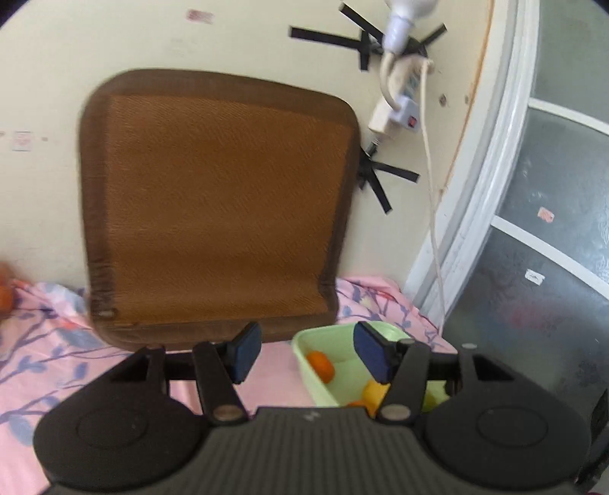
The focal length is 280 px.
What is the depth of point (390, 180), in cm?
48.6
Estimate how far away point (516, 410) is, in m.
0.05
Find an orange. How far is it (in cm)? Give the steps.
Location: (318, 360)
Edges: (311, 351), (332, 379)
Size in pixels = √((332 - 311)² + (379 - 351)²) = 35 px
Real size ≈ 3.9 cm
Depth = focal length · real size / size in pixels = 280 · 3.9 / 35 = 31.2 cm
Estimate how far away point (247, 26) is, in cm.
25.3
